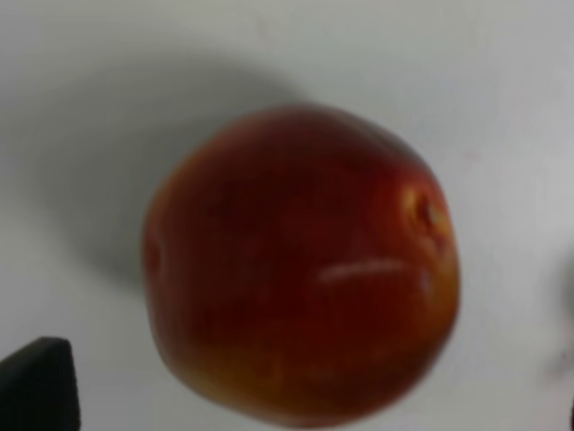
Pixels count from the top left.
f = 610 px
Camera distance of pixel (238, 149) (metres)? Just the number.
0.115
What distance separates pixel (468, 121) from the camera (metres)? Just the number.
0.173
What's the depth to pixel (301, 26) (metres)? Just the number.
0.160
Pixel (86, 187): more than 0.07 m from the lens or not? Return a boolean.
true
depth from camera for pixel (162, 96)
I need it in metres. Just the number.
0.160
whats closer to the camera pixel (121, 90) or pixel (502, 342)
pixel (121, 90)
